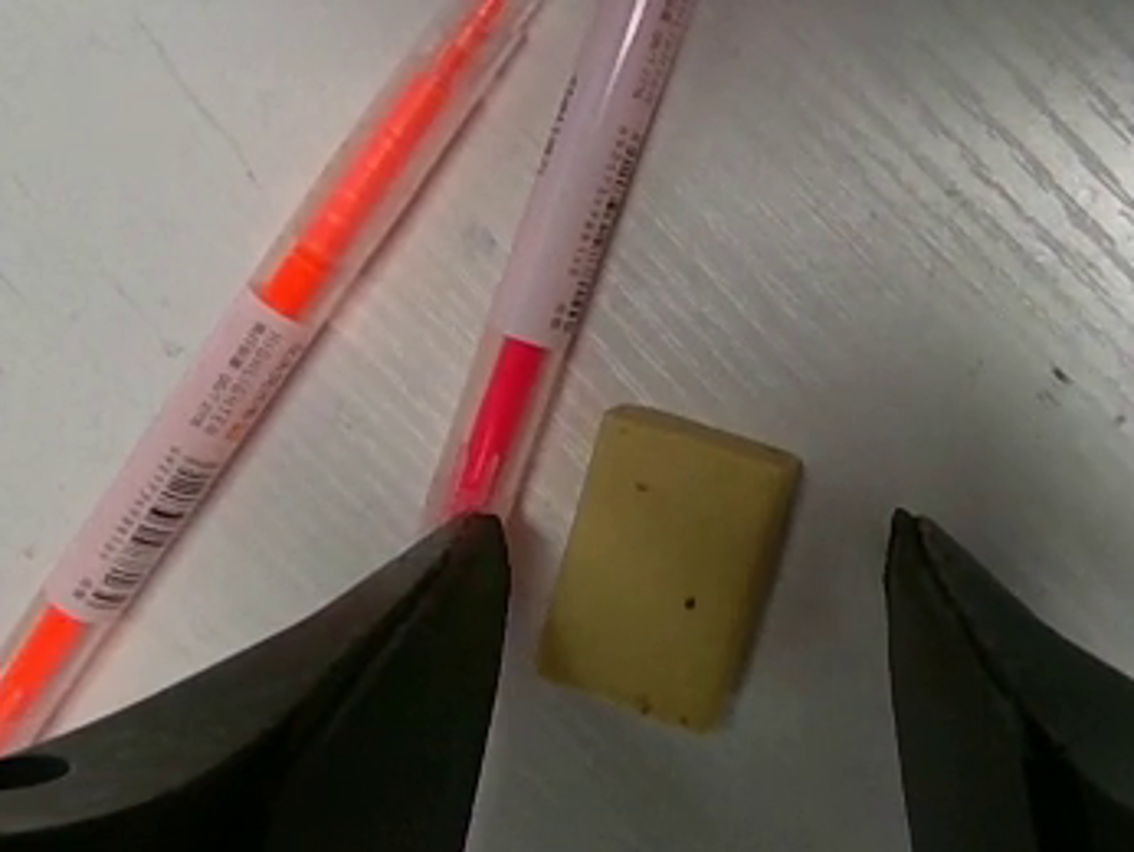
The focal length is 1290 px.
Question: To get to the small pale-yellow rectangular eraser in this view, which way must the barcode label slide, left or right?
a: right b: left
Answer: a

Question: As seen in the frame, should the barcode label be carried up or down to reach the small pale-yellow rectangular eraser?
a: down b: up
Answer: a

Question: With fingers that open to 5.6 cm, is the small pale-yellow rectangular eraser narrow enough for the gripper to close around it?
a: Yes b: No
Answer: a

